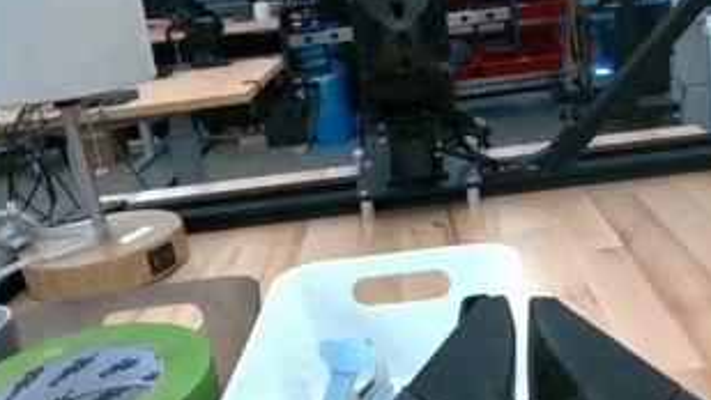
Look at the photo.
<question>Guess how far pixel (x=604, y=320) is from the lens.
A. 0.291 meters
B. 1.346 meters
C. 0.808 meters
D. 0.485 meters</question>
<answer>D. 0.485 meters</answer>
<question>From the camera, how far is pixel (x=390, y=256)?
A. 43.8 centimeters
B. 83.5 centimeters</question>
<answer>A. 43.8 centimeters</answer>
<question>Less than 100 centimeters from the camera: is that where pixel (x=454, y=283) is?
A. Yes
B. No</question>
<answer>A. Yes</answer>
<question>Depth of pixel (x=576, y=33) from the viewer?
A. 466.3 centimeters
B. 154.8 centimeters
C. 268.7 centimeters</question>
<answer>A. 466.3 centimeters</answer>
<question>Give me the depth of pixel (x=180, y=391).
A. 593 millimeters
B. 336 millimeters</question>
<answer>B. 336 millimeters</answer>
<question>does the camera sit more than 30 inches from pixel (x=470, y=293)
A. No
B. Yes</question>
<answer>A. No</answer>
